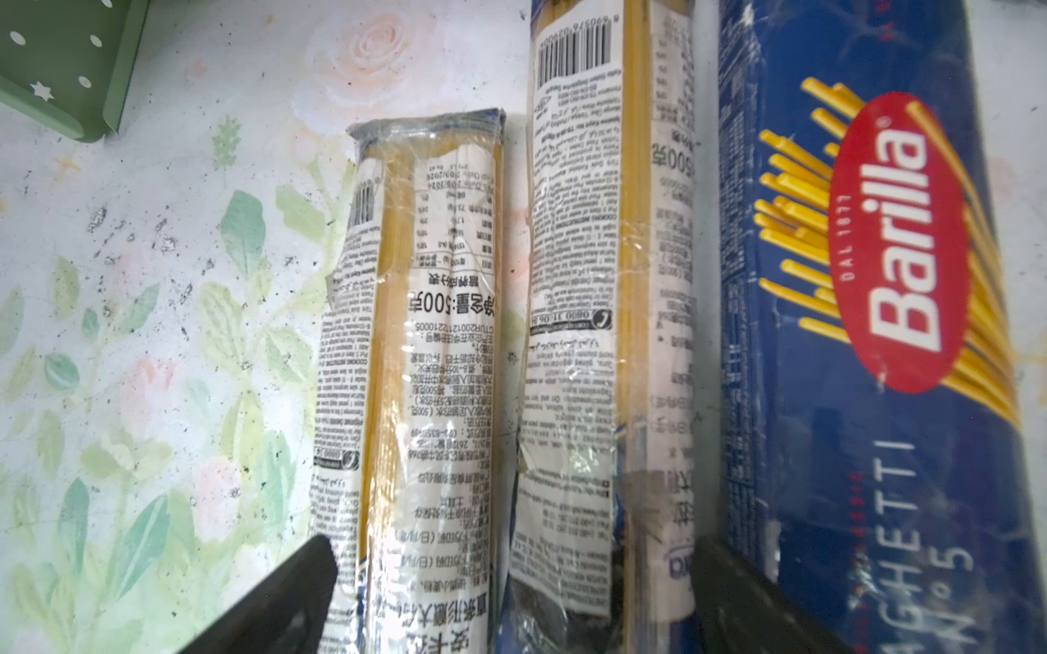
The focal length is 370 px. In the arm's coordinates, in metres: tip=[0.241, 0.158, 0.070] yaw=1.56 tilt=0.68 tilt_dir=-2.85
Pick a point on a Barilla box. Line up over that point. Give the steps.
Barilla box: at (878, 514)
Going straight down, the gripper lands at: (532, 520)
Error right in the image ≈ 0.096 m
Error up in the image ≈ 0.009 m
Image right, in the arm's axes = (cos(yaw), sin(yaw)) = (cos(1.56), sin(1.56)) = (0.011, 1.000)
Image up, in the arm's axes = (-sin(yaw), cos(yaw)) = (-1.000, 0.011)
Move = error right × image right + error up × image up = 0.096 × (0.011, 1.000) + 0.009 × (-1.000, 0.011) = (-0.008, 0.096) m
Goal = tip + move = (0.241, 0.158) + (-0.008, 0.096) = (0.233, 0.254) m
Length of the move = √((-0.008)² + 0.096²) = 0.096 m
Already lined up (within 0.02 m)? 0.096 ≥ 0.02, so no
